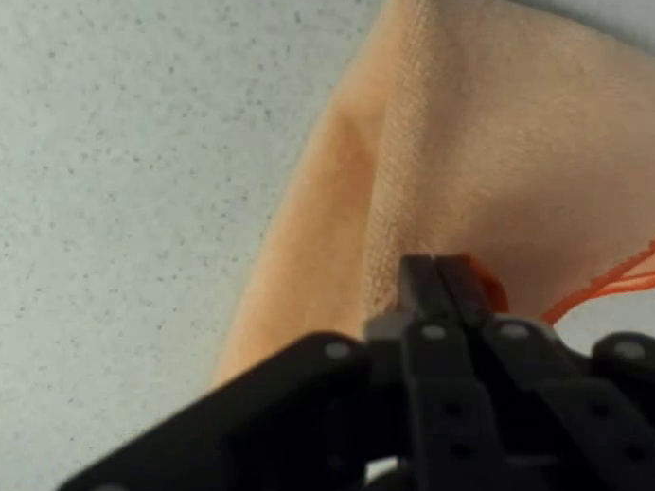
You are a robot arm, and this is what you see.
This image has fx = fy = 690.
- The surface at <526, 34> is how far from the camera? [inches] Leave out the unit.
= 8.7
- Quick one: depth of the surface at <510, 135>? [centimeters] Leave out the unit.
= 21.7
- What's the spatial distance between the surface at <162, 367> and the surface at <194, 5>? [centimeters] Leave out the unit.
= 17.5
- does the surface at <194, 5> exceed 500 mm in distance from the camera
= No.
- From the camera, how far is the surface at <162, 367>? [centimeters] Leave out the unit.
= 32.8
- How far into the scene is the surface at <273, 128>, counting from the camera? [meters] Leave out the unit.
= 0.252
